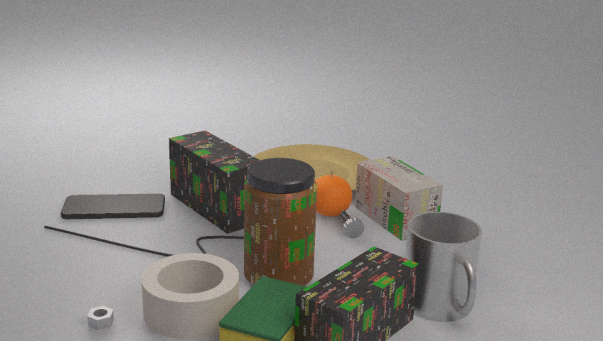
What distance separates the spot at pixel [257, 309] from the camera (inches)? 33.9 in
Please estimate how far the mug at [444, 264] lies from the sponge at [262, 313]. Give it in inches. 8.4 in
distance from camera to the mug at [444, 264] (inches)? 35.2 in
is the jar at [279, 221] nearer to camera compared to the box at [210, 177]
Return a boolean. true
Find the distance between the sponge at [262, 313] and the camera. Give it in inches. 33.6 in
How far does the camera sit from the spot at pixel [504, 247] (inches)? 43.3 in
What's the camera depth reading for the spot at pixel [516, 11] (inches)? 107.3 in
